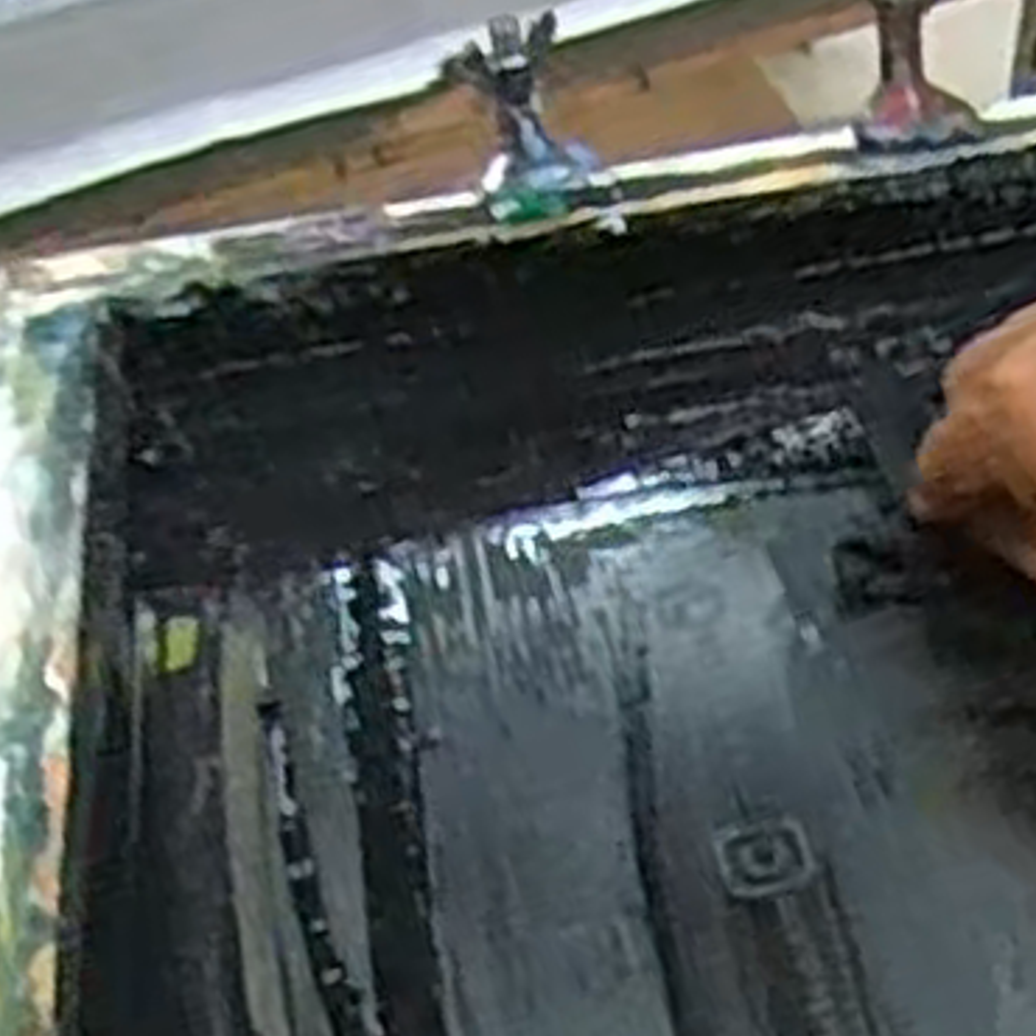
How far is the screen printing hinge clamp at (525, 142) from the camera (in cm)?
59.3
